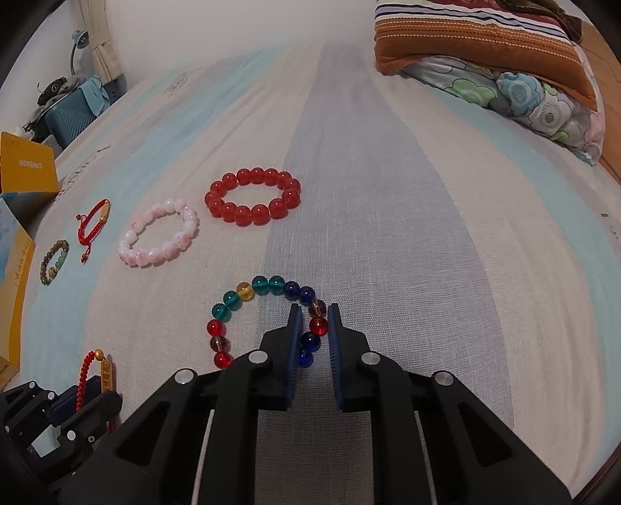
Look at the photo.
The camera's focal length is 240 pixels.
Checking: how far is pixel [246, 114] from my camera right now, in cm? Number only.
33
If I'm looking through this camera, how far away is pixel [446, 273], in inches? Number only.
5
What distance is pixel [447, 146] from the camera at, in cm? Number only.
24
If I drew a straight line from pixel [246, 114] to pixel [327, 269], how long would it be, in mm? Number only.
319
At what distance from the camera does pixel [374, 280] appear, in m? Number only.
0.14
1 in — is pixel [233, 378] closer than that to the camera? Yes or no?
no
